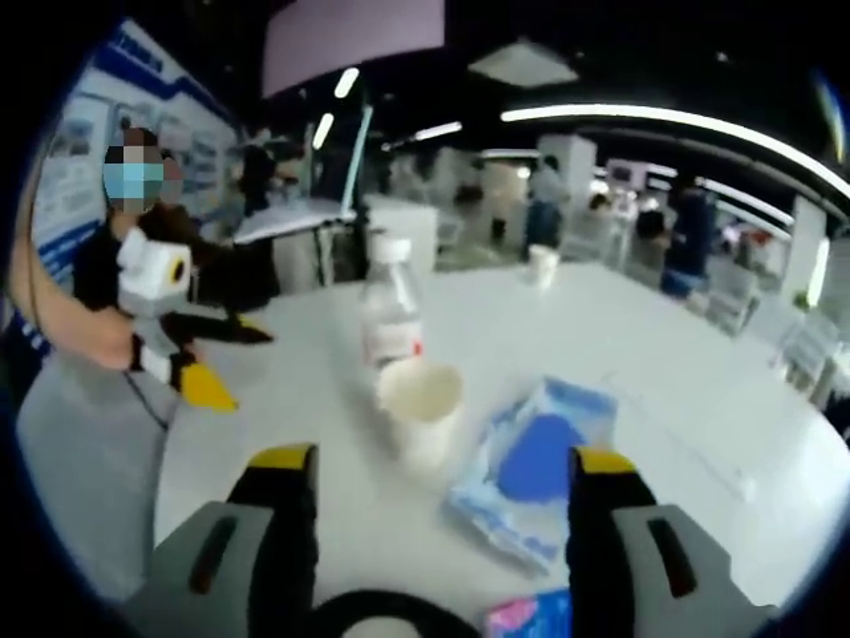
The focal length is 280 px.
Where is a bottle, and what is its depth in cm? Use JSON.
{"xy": [391, 295], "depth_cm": 22.4}
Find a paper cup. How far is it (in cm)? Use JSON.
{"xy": [420, 392], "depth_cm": 24.7}
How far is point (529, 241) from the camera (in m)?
3.376
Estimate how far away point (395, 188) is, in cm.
428.1
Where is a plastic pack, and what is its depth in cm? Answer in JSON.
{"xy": [511, 492], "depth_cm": 20.0}
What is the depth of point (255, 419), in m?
0.252
